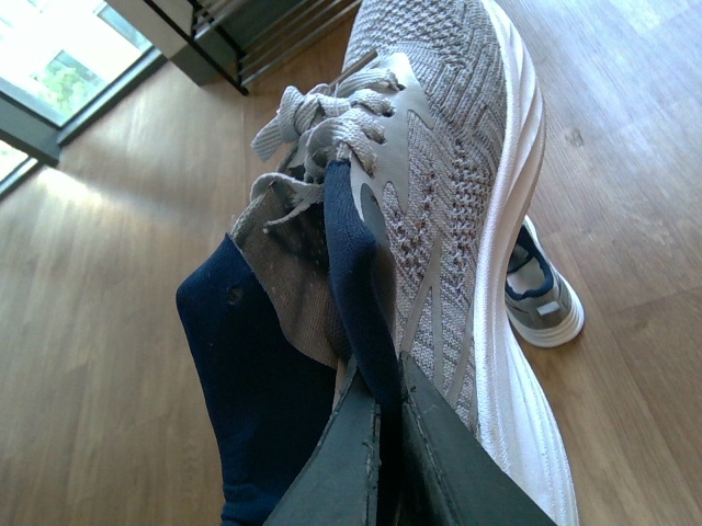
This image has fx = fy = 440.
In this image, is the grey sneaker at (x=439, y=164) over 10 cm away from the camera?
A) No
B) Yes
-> B)
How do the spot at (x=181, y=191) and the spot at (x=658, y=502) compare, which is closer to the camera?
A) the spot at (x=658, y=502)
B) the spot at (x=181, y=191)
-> A)
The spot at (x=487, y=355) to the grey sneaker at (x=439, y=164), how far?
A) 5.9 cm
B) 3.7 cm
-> A)
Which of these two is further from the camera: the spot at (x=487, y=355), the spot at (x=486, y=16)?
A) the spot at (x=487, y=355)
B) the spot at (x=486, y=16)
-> B)
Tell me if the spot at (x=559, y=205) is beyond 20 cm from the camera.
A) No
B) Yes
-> B)
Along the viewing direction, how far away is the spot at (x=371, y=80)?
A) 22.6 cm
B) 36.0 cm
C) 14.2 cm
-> C)
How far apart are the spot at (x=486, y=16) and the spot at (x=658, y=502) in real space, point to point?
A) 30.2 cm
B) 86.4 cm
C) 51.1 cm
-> C)
